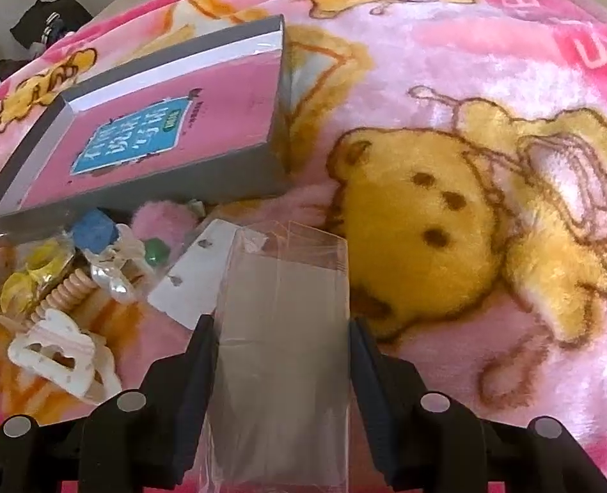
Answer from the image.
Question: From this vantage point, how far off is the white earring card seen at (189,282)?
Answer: Roughly 7.8 inches.

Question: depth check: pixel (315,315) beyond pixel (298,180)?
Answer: No.

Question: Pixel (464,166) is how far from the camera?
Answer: Roughly 8.3 inches.

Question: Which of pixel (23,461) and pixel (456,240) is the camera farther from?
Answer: Pixel (456,240).

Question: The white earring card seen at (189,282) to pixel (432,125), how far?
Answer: Roughly 7.1 inches.

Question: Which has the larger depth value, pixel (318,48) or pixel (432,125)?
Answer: Pixel (318,48).

